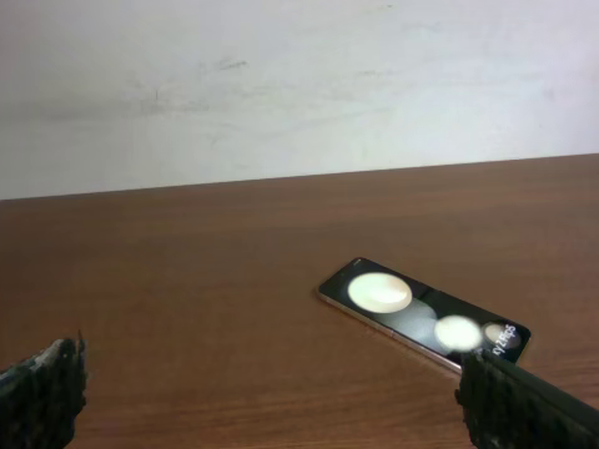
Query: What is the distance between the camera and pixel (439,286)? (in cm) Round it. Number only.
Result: 39
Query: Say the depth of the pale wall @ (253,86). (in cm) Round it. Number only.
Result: 55
